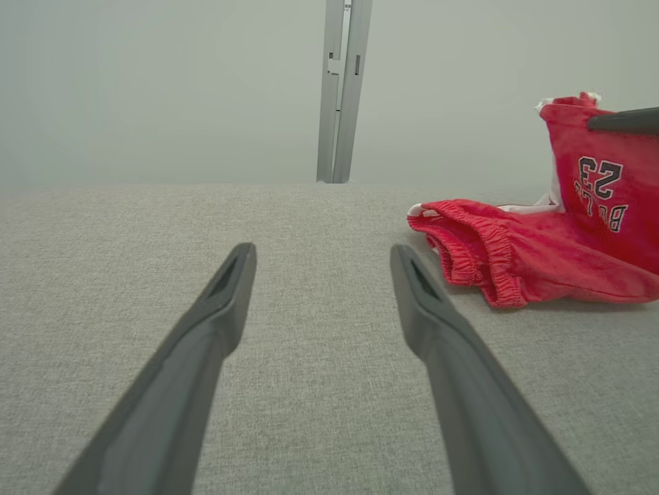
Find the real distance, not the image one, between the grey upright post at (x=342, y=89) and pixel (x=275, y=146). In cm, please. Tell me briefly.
From the grey upright post at (x=342, y=89) to pixel (x=275, y=146) it is 18.2 centimeters.
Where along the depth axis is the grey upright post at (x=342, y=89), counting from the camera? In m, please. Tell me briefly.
The z-distance from the camera to the grey upright post at (x=342, y=89) is 0.666 meters.
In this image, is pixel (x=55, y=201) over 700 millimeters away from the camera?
no
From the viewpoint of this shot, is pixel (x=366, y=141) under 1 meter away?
yes
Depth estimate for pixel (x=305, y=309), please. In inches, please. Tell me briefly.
The distance between the lens and pixel (x=305, y=309) is 9.9 inches.
